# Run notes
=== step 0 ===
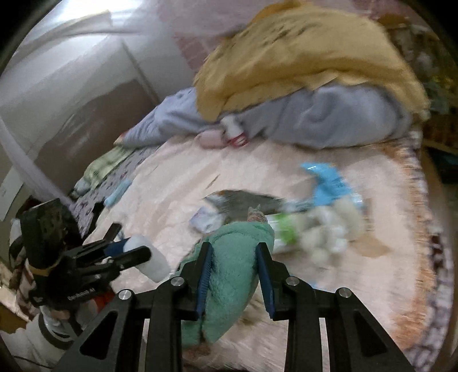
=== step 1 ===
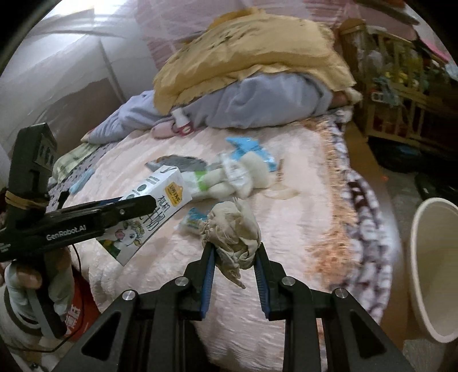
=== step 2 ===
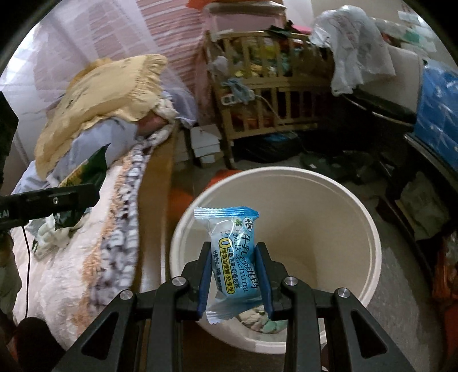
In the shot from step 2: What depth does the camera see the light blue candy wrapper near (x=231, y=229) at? about 11.4 cm
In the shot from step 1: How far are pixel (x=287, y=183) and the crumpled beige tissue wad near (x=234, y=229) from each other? about 20.2 cm
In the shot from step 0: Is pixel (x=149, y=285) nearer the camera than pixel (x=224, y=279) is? no
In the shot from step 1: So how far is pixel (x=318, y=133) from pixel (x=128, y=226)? about 37.9 cm
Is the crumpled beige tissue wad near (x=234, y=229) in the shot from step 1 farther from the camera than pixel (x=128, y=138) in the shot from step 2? no
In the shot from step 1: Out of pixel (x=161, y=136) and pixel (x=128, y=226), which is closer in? pixel (x=128, y=226)
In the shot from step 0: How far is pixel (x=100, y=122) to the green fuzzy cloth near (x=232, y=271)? about 193.3 cm
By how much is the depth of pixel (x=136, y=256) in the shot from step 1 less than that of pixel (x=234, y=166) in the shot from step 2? 83.8 cm
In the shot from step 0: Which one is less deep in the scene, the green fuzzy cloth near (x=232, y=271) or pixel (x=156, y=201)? the green fuzzy cloth near (x=232, y=271)
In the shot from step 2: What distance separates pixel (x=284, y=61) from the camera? about 70.0 cm
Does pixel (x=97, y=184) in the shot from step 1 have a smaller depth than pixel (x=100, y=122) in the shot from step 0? yes
